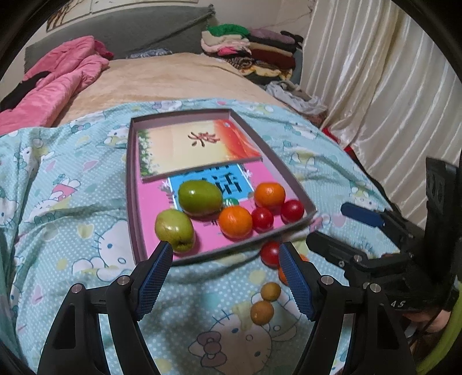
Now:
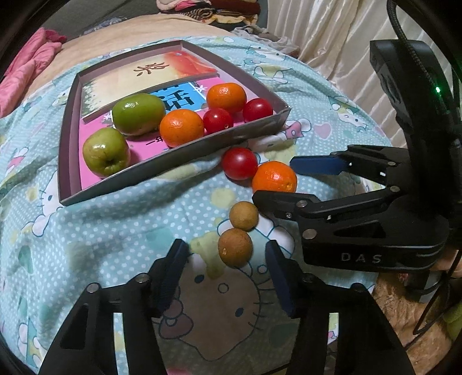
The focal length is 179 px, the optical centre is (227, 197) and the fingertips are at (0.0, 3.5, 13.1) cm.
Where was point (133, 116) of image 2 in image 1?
[197, 202]
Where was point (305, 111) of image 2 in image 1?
[327, 202]
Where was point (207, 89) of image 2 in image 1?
[254, 180]
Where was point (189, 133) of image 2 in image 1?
[242, 229]
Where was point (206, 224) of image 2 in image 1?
[244, 295]
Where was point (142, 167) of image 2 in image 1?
[208, 254]
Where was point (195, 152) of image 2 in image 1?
[244, 245]
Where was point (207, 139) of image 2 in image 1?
[255, 240]
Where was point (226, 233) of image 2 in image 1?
[258, 304]
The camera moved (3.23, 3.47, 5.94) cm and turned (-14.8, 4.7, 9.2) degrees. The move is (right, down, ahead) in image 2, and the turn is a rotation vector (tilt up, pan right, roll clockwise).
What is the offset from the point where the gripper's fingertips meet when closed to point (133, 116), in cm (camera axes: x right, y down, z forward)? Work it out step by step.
Match in image 1: (197, 202)
Lens distortion: too large to triangulate
Depth by eye ≈ 13.2 cm
Right of the camera ≈ -8.4 cm
Down from the camera ≈ -7.3 cm
Offset = (right, down, depth) - fingertips = (-8.4, -7.3, 13.2) - (0.0, 3.5, 13.1) = (-8.4, -10.8, 0.1) cm
Between the fingers? no
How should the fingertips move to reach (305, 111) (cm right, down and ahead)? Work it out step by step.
Match in image 1: (327, 202)
Lens distortion: too large to triangulate
Depth by eye ≈ 22.5 cm
Right of the camera ≈ 11.5 cm
Down from the camera ≈ -12.9 cm
Offset = (right, down, depth) - fingertips = (11.5, -12.9, 22.5) - (0.0, 3.5, 13.1) = (11.5, -16.4, 9.4) cm
Between the fingers? no
